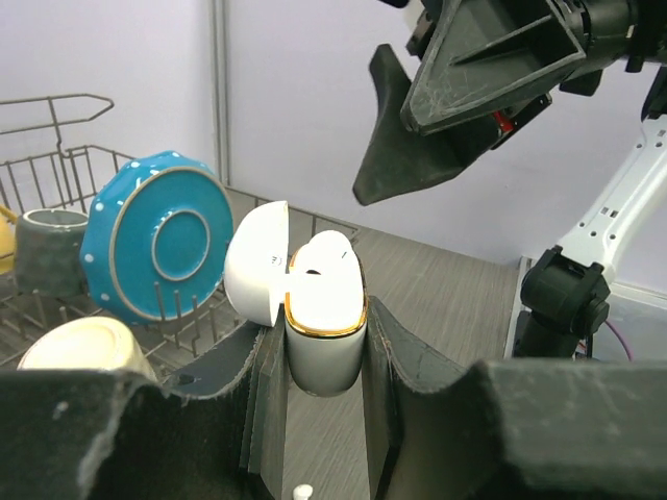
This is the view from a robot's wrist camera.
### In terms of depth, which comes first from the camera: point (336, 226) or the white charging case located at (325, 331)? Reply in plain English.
Should be the white charging case located at (325, 331).

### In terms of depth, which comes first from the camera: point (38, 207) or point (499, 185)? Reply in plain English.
Should be point (38, 207).

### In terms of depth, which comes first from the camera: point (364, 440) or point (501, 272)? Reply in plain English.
Should be point (364, 440).

